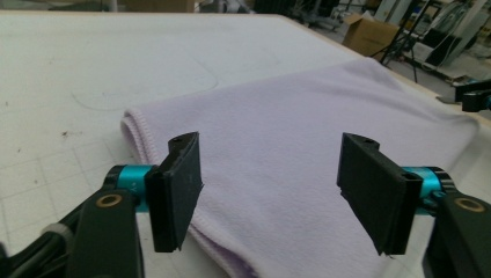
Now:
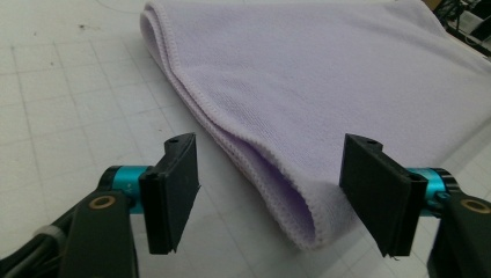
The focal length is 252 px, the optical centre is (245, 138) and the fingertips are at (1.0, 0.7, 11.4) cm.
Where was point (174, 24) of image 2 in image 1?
[153, 128]
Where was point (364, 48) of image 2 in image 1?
[331, 112]
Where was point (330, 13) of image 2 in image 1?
[297, 83]
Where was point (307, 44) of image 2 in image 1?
[279, 119]
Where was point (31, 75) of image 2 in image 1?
[15, 200]
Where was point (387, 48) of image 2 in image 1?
[352, 108]
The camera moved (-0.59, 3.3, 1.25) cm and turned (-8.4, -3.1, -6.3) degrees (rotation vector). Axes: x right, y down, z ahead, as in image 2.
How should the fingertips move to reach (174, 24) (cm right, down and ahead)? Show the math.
In image 1: (153, 128)
Lens distortion: small
Without the rotation = (153, 128) rotated by (8.4, 3.1, 6.3) degrees = (170, 82)
Disparity in y = 82 − 24 = 58 px
Pixels from centre = 82 − 138 = -56 px
Depth = (focal length × move down − pixels from centre × move ahead) ÷ disparity = (252 × 3.3 − (-56) × 1.25) ÷ 58 = (831.6 − (-70)) ÷ 58 = 901.6 ÷ 58 = 15.5 cm
Right of the camera = (x − centre x) × depth ÷ focal length = (174 − 245) × 15.5 ÷ 252 = -4.4 cm
Down from the camera = (y − centre y) × depth ÷ focal length = (24 − 138) × 15.5 ÷ 252 = -7.0 cm
Offset = (right, down, depth) − fingertips = (-4.4, -7.0, 15.5) − (1.0, 0.7, 11.4) = (-5.4, -7.7, 4.1) cm
Between the fingers? no
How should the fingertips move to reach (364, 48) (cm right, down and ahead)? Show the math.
In image 1: (331, 112)
Lens distortion: small
Without the rotation = (331, 112) rotated by (8.4, 3.1, 6.3) degrees = (353, 84)
Disparity in y = 84 − 48 = 36 px
Pixels from centre = 84 − 138 = -54 px
Depth = (focal length × move down − pixels from centre × move ahead) ÷ disparity = (252 × 3.3 − (-54) × 1.25) ÷ 36 = (831.6 − (-67.5)) ÷ 36 = 899.1 ÷ 36 = 25.0 cm
Right of the camera ≈ 11.8 cm
Down from the camera ≈ -9.1 cm
Offset = (right, down, depth) − fingertips = (11.8, -9.1, 25.0) − (1.0, 0.7, 11.4) = (10.8, -9.8, 13.6) cm
Between the fingers? no
